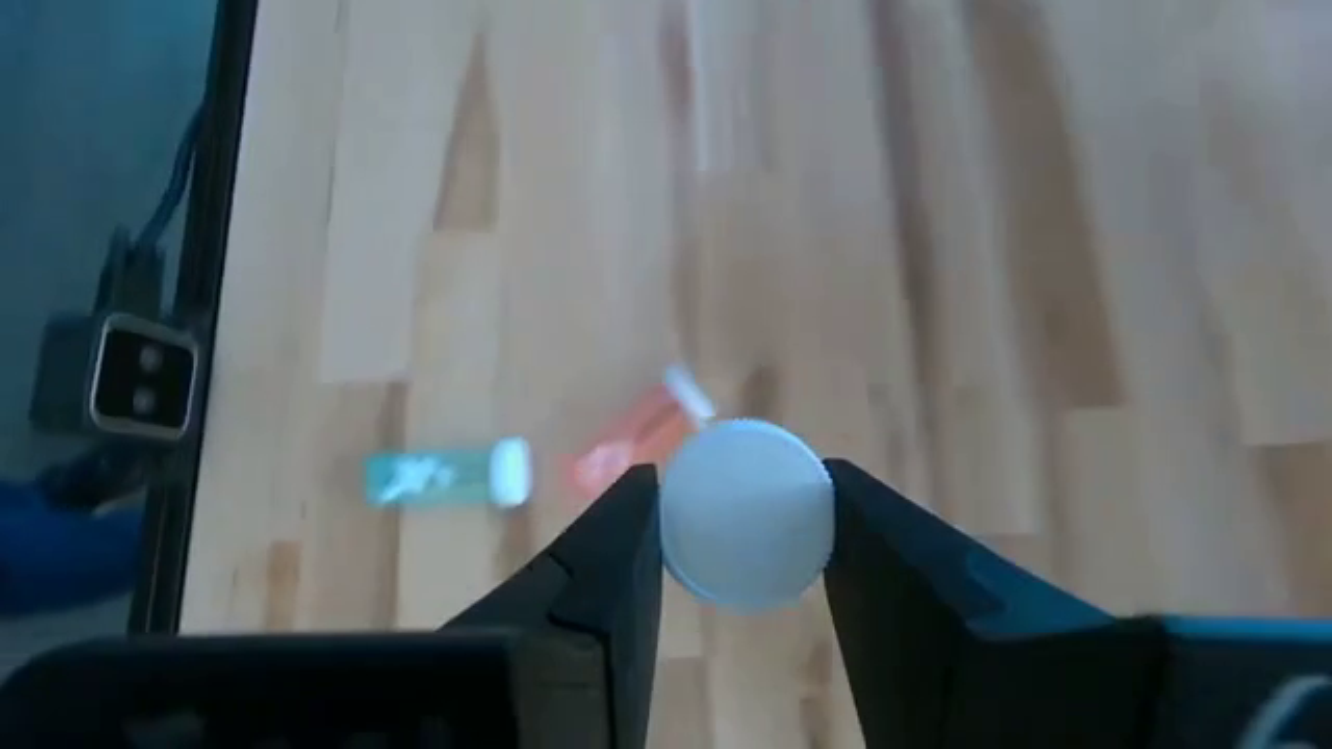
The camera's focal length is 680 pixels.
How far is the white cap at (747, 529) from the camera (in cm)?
9.5
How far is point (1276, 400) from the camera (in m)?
0.277
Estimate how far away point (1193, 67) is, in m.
0.311
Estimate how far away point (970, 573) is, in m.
0.069
